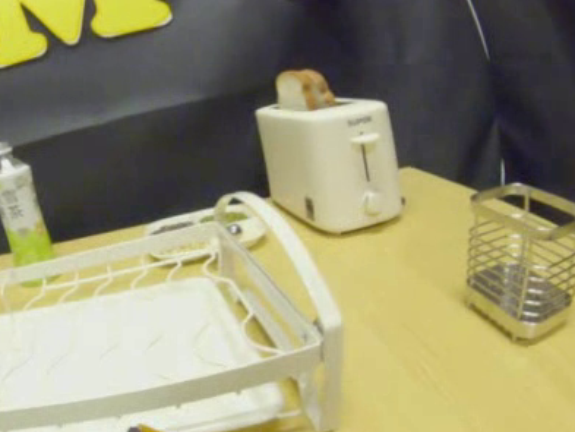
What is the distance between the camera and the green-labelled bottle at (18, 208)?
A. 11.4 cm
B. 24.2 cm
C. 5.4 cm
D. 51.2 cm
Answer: D. 51.2 cm
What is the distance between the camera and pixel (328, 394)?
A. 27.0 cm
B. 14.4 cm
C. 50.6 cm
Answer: A. 27.0 cm
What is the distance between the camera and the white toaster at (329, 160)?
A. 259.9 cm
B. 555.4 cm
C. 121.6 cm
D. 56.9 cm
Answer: D. 56.9 cm
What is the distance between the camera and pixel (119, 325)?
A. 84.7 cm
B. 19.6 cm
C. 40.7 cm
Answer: C. 40.7 cm
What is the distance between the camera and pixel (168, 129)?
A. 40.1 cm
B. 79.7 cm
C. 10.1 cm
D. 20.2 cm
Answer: B. 79.7 cm
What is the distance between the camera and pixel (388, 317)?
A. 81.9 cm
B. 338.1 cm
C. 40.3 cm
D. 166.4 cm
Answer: C. 40.3 cm
